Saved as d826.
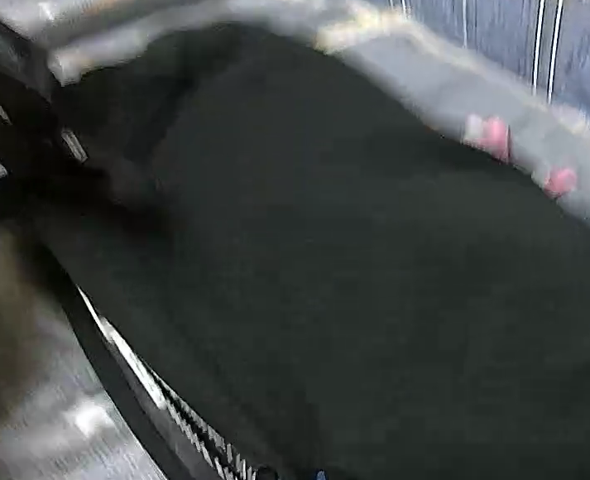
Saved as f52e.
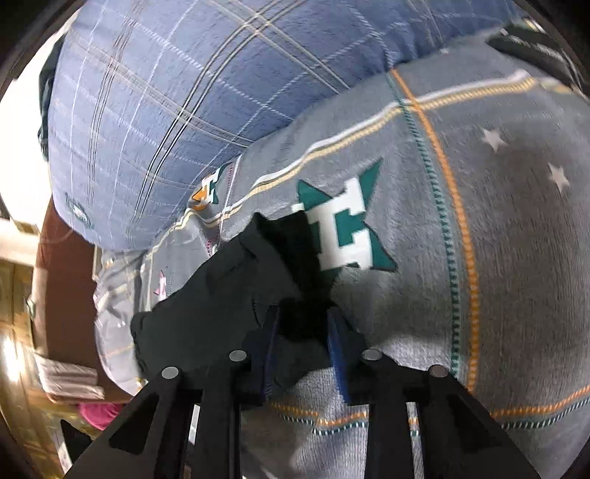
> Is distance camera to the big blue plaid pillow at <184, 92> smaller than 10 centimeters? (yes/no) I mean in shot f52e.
no
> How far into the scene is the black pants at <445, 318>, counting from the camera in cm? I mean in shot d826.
15.1
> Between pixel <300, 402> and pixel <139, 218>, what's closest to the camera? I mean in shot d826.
pixel <300, 402>
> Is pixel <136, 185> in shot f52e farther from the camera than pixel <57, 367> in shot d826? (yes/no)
yes
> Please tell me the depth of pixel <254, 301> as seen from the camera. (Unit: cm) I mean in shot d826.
16.1
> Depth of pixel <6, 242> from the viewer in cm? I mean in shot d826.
19.7
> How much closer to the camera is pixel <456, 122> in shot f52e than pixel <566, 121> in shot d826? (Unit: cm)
20.6
